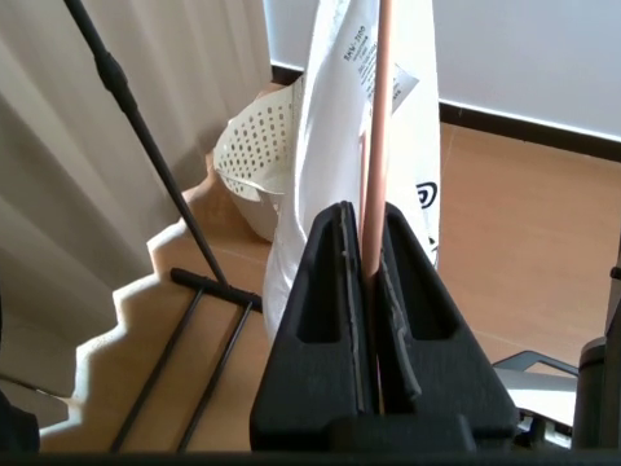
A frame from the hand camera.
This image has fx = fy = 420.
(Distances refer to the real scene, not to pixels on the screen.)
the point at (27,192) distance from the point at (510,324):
1228 mm
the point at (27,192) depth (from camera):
929 mm
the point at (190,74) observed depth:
1313 mm
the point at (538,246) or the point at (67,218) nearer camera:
The point at (67,218)
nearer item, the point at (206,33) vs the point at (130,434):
The point at (130,434)
